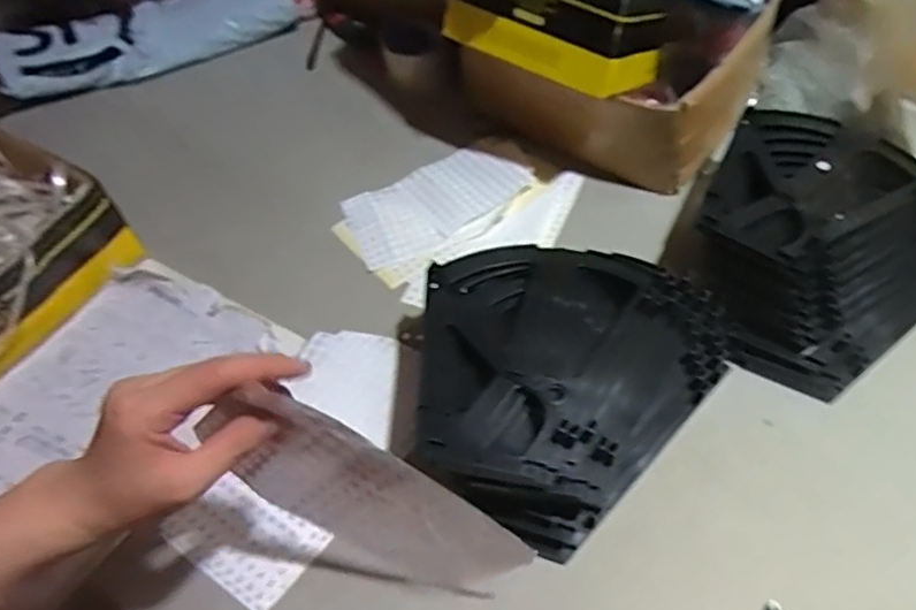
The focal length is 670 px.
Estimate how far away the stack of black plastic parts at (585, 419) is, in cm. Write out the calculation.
Edge pixels: (419, 366), (728, 366)
True size ≈ 28.6 cm
Size in pixels = 728 - 419 = 309 px
Distance = focal length × true size / size in pixels = 670 × 28.6 / 309 = 62.0 cm
